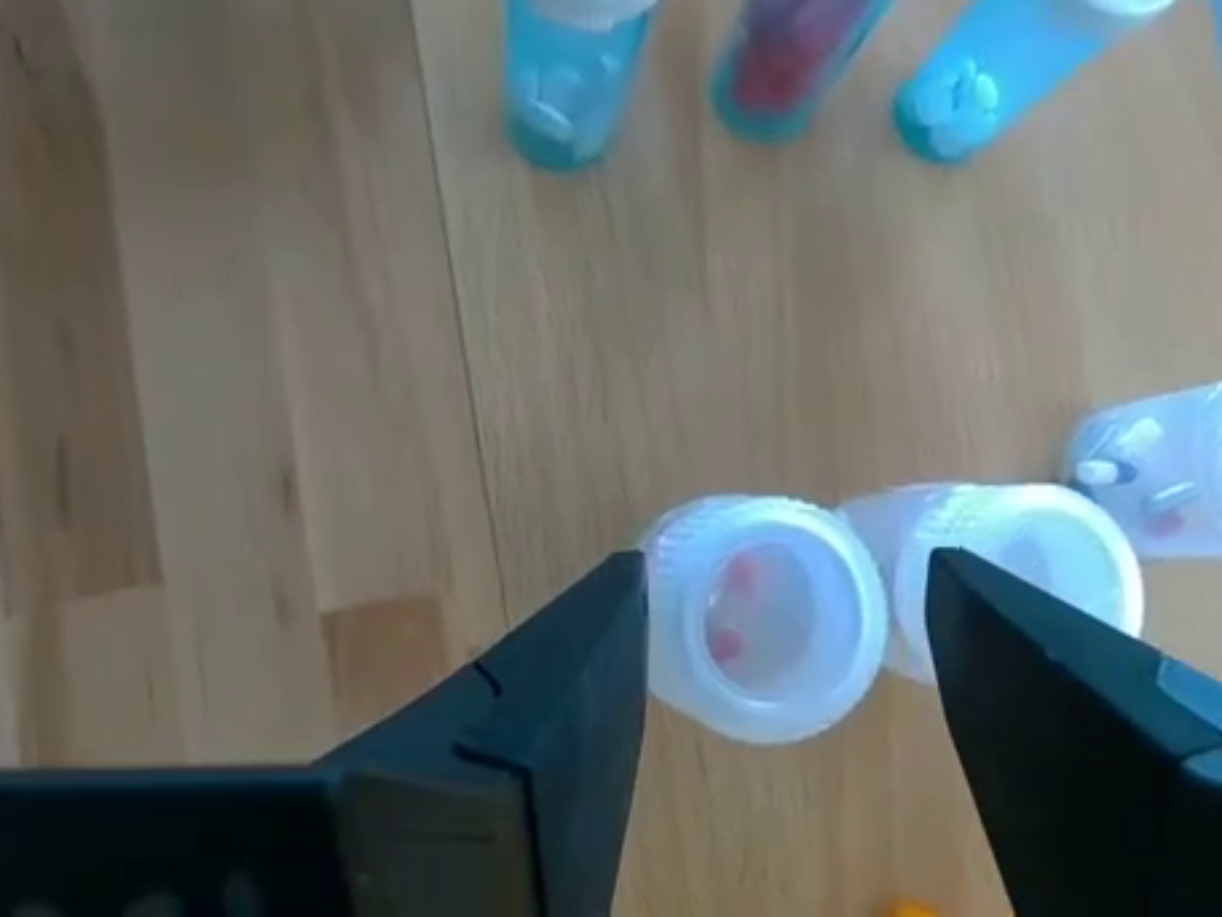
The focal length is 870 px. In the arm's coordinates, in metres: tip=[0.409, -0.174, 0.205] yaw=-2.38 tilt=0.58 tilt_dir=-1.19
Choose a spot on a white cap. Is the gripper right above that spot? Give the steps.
White cap: at (585, 1)
Where the gripper would land: (609, 590)
Gap right in the picture ≈ -0.029 m
Gap up in the picture ≈ 0.079 m
Picture right, in the arm's axes = (cos(yaw), sin(yaw)) = (cos(-2.38), sin(-2.38)) = (-0.724, -0.690)
Picture up, in the arm's axes = (-sin(yaw), cos(yaw)) = (0.690, -0.724)
Move = gap right × picture right + gap up × picture up = -0.029 × (-0.724, -0.690) + 0.079 × (0.690, -0.724) = (0.076, -0.037) m
Target = tip + move = (0.409, -0.174) + (0.076, -0.037) = (0.485, -0.211) m
Distance to move = √(0.076² + (-0.037)²) = 0.085 m
Lined up (within 0.02 m)? 0.085 ≥ 0.02, so no
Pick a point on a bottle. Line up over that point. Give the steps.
Bottle: at (1062, 1)
Where the gripper would land: (609, 590)
Gap right in the picture ≈ 0.046 m
Gap up in the picture ≈ 0.093 m
Picture right, in the arm's axes = (cos(yaw), sin(yaw)) = (cos(-2.38), sin(-2.38)) = (-0.724, -0.690)
Picture up, in the arm's axes = (-sin(yaw), cos(yaw)) = (0.690, -0.724)
Move = gap right × picture right + gap up × picture up = 0.046 × (-0.724, -0.690) + 0.093 × (0.690, -0.724) = (0.031, -0.099) m
Target = tip + move = (0.409, -0.174) + (0.031, -0.099) = (0.440, -0.273) m
Distance to move = √(0.031² + (-0.099)²) = 0.104 m
Lined up before moving (within 0.02 m)? 0.104 ≥ 0.02, so no
